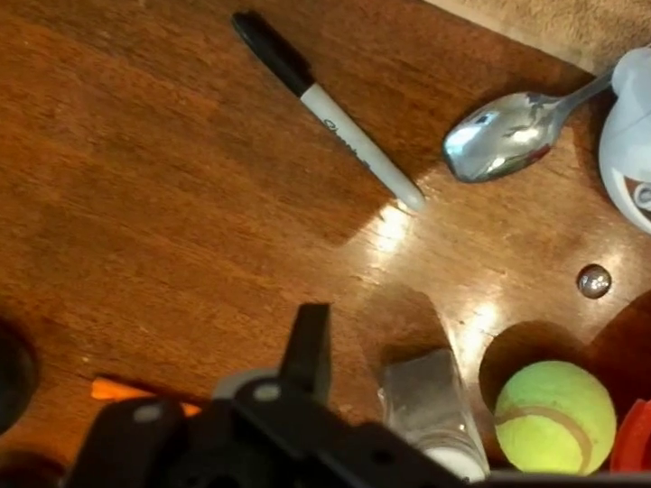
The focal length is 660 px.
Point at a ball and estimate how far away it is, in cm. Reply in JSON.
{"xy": [553, 404], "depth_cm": 33.4}
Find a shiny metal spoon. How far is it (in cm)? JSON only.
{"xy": [506, 135], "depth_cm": 34.3}
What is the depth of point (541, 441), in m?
0.335
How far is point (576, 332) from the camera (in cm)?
38.0
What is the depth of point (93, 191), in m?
0.360
